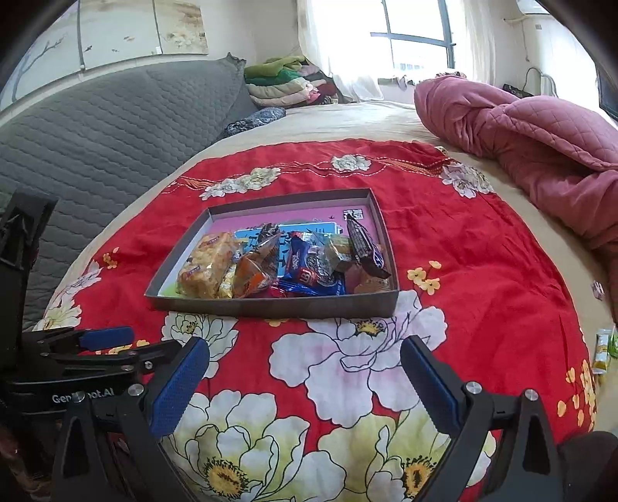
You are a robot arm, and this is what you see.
Question: depth from camera for the yellow rice cracker pack at x=209, y=264
Tell me briefly.
Answer: Estimated at 9.7 in.

Question: Please report the distance between the lens and the red flowered cloth at x=482, y=278. Answer in a sentence.
Answer: It's about 9.2 in away.

Question: Work out how far the shallow grey box at x=270, y=306 is from the camera's viewpoint. Tell me briefly.
Answer: 9.1 in, roughly.

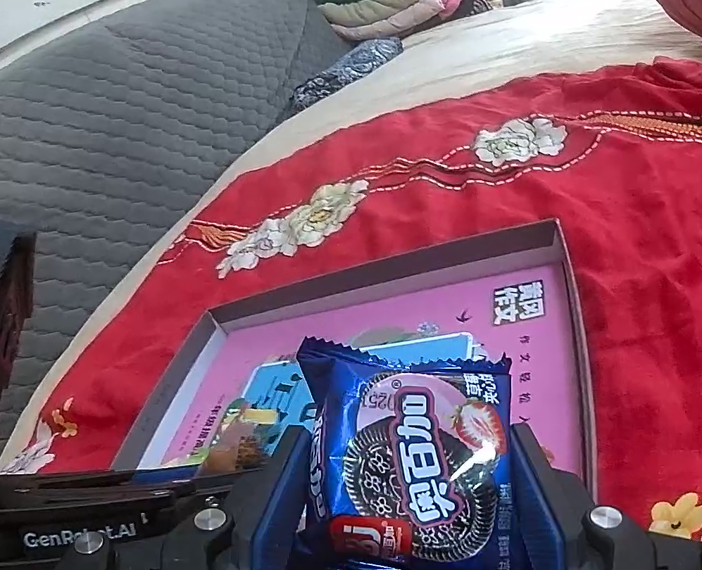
Question: depth from camera for the point at x=141, y=144
Tell me briefly.
Answer: Estimated at 34.7 in.

Question: Please report the distance between the lens and the blue cookie packet at x=422, y=463. Answer in a sentence.
Answer: It's about 3.9 in away.

Question: Work out how far the point at x=677, y=490 is from the camera's viewpoint. Tell me briefly.
Answer: 4.6 in, roughly.

